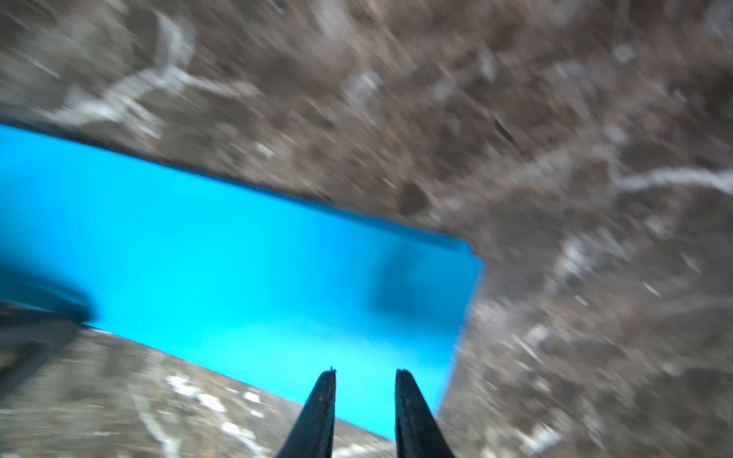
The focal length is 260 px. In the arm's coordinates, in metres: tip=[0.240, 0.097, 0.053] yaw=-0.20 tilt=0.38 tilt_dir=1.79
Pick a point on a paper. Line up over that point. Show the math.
Paper: at (238, 277)
Going straight down, the gripper lands at: (377, 324)
Error right in the picture: about -0.079 m
Error up in the picture: about 0.022 m
Picture right, in the arm's axes = (cos(yaw), sin(yaw)) = (cos(-0.20), sin(-0.20)) = (0.980, -0.199)
Picture up, in the arm's axes = (-sin(yaw), cos(yaw)) = (0.199, 0.980)
Move = error right * picture right + error up * picture up = -0.079 * (0.980, -0.199) + 0.022 * (0.199, 0.980) = (-0.073, 0.037) m
New position = tip + move = (0.240, 0.097) + (-0.073, 0.037) = (0.167, 0.134) m
Length of the move = sqrt((-0.073)^2 + 0.037^2) = 0.082 m
Lined up before moving (within 0.02 m)? 0.082 >= 0.02, so no
